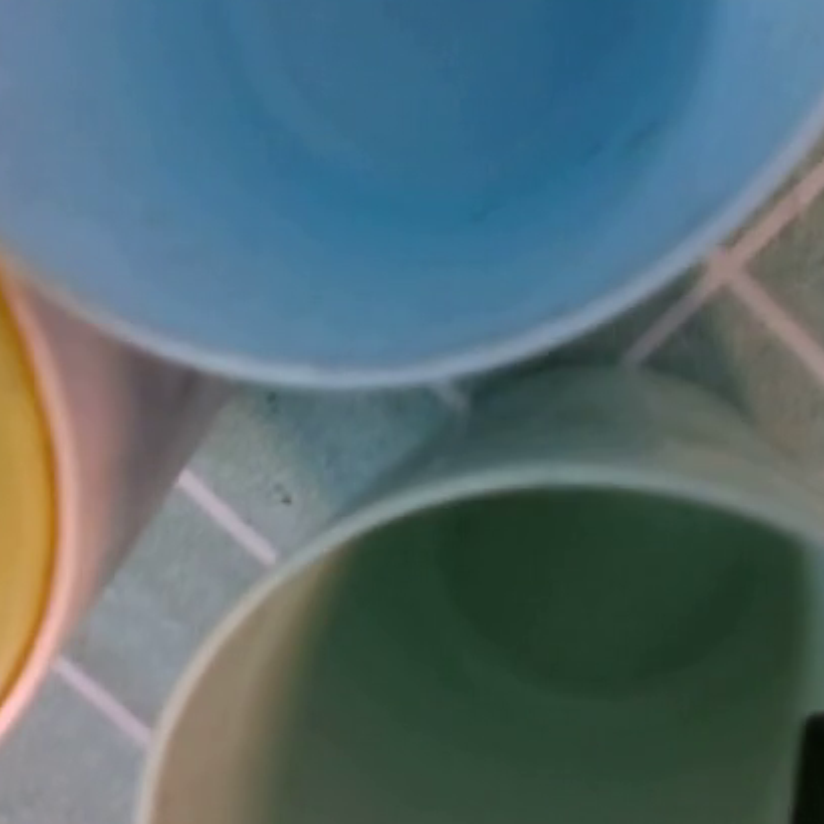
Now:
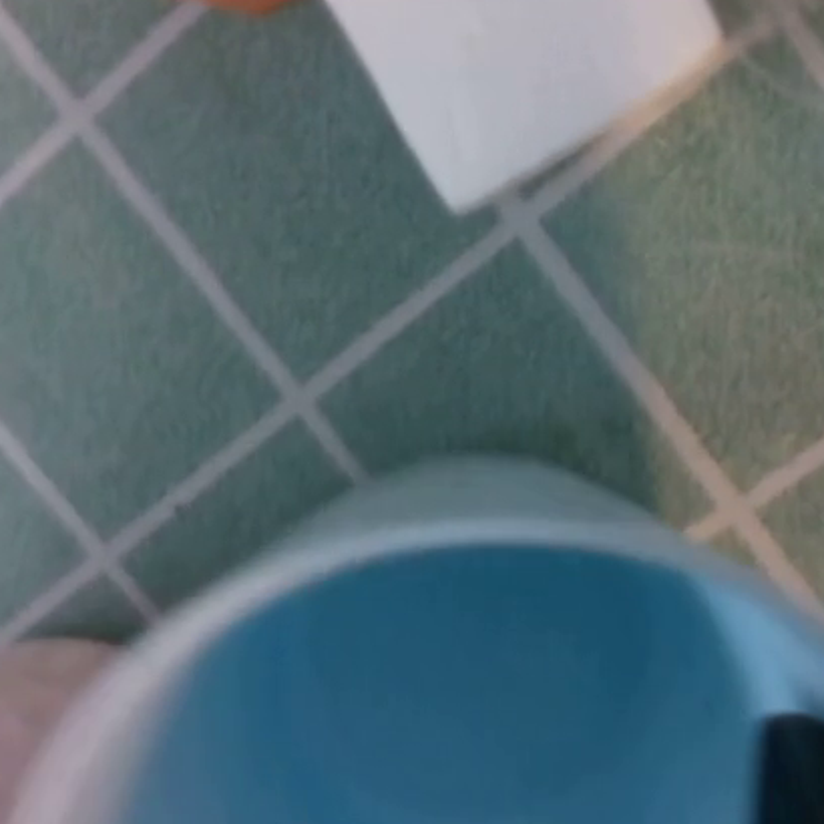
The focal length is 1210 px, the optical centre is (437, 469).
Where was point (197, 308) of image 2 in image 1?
out of view
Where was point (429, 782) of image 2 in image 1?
[411, 160]
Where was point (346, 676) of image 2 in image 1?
[305, 62]
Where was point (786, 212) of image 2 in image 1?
out of view
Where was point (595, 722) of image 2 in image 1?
[578, 47]
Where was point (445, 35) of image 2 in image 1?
out of view
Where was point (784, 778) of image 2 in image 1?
on the gripper
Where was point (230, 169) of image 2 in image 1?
out of view
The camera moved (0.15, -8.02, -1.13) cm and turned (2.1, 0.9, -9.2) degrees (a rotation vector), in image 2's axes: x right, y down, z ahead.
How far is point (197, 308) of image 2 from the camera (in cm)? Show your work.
In image 1: out of view, so can't triangulate
Estimated depth ~ 17.1 cm
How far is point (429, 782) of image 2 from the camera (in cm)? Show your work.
In image 1: (411, 160)
Lens distortion: small
With the camera's turn undone = (411, 160) rotated by (-2.1, -0.9, 9.2) degrees = (438, 205)
Disparity in y = 205 - 782 = -577 px
Pixels from centre = 205 - 469 = -264 px
Depth = (focal length * move down - pixels from centre * move ahead) / disparity = (1210 * (-8.02) - (-264) * (-1.13)) / (-577) = (-9704.2 - 298.32) / (-577) = -10002.52 / (-577) = 17.3 cm
